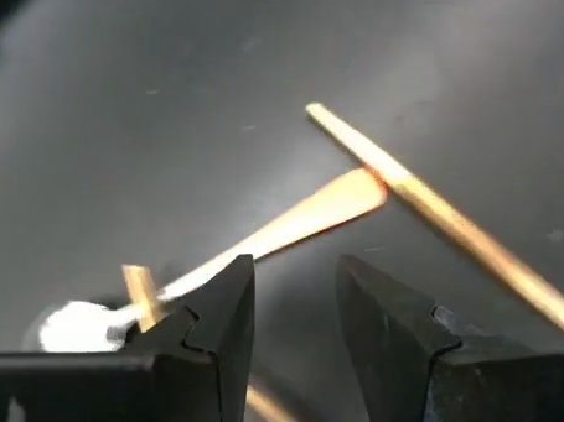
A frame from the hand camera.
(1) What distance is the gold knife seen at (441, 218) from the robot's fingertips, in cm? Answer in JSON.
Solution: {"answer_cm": 7.0}
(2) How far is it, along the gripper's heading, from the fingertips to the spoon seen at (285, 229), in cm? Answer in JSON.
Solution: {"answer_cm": 4.3}
